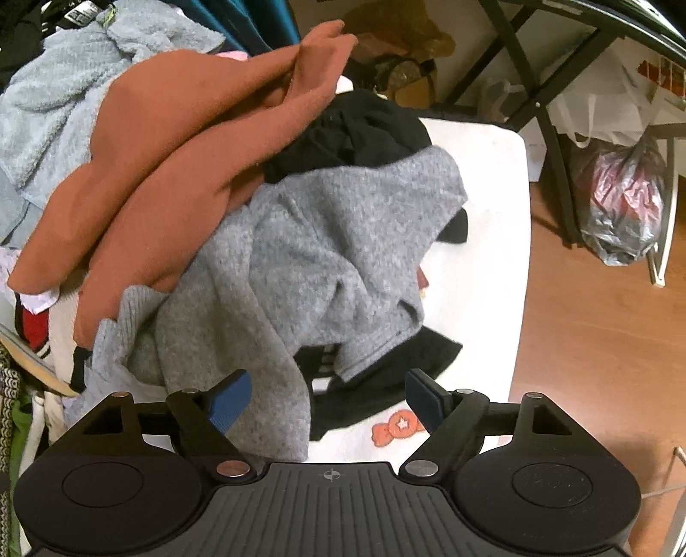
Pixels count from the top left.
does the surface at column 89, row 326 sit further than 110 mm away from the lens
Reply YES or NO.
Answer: YES
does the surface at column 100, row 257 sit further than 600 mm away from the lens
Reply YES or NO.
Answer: NO
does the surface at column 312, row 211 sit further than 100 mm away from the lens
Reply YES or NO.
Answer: YES
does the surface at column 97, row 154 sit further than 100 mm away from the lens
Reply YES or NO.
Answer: YES
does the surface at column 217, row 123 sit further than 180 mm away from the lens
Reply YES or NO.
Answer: YES
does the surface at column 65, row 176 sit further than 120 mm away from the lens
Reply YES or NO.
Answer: YES
